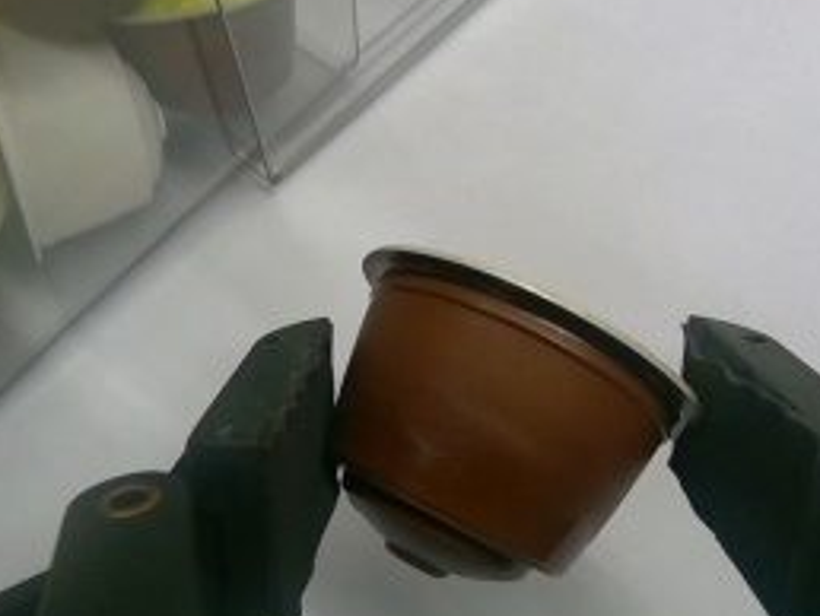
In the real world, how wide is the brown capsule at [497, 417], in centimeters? Something like 3.6 cm.
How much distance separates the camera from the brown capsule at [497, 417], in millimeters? I'd estimate 75 mm.
